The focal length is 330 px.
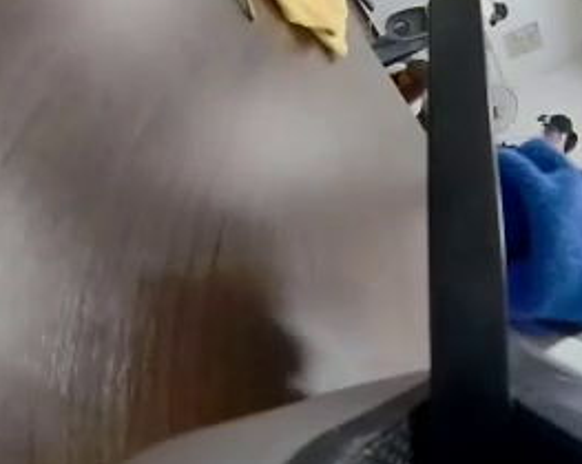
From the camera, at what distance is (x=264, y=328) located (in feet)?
0.613

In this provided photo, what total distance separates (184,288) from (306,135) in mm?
181

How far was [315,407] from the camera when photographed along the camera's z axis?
90 millimetres

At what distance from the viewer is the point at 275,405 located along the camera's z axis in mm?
170

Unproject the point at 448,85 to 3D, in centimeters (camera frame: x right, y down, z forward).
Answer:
(4.2, -4.3, 8.3)

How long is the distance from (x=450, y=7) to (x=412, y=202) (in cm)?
41.2

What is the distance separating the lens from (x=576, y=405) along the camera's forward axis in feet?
0.189

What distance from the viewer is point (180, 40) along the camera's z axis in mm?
208

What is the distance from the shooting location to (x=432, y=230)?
3.05 inches

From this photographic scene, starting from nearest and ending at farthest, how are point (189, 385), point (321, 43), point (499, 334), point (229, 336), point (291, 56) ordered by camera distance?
point (499, 334)
point (189, 385)
point (229, 336)
point (291, 56)
point (321, 43)

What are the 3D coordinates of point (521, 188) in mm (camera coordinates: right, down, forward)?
(68, -13, 84)

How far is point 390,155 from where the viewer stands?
467mm

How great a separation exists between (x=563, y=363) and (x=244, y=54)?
29.0cm

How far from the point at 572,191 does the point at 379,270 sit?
237 mm

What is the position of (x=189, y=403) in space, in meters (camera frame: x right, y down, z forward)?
(-0.045, 0.068, 0.141)

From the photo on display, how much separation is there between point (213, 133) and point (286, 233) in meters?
0.076

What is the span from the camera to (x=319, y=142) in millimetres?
310

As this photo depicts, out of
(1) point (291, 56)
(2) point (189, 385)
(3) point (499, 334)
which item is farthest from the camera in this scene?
(1) point (291, 56)

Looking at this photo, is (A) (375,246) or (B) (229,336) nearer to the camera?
(B) (229,336)

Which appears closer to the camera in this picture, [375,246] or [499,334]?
[499,334]

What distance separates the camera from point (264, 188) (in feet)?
0.753

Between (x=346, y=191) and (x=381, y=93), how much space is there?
0.331m

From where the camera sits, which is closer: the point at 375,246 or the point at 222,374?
the point at 222,374
